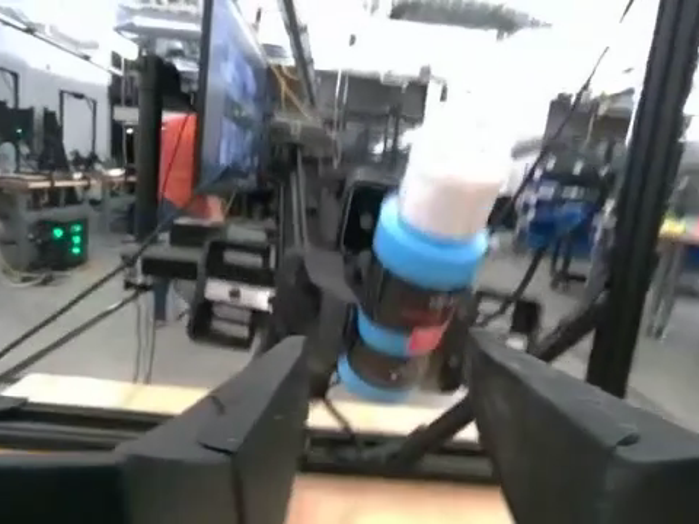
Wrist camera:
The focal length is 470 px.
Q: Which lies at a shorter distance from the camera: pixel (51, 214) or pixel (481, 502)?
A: Pixel (481, 502), it seems.
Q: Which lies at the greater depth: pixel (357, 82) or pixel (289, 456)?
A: Pixel (357, 82).
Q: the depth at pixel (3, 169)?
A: Roughly 4.14 metres.
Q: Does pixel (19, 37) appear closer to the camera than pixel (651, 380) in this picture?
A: No
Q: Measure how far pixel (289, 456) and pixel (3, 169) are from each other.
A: Estimated: 5.17 metres.
